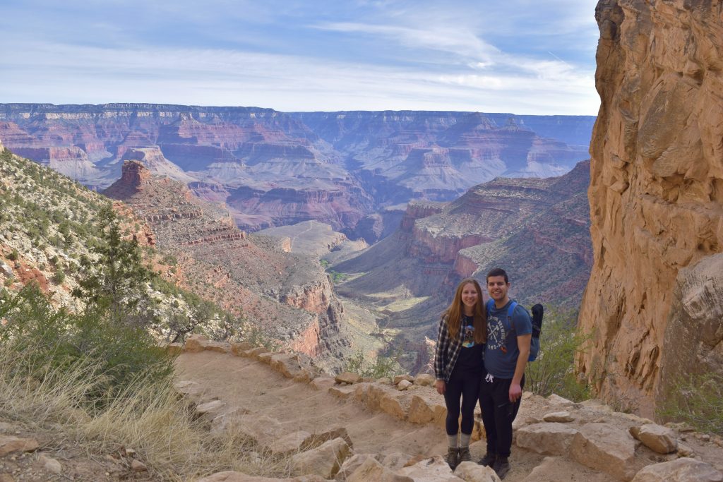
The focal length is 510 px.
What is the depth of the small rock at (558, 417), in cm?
622.3
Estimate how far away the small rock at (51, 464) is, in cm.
403.5
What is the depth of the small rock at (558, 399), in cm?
717.2
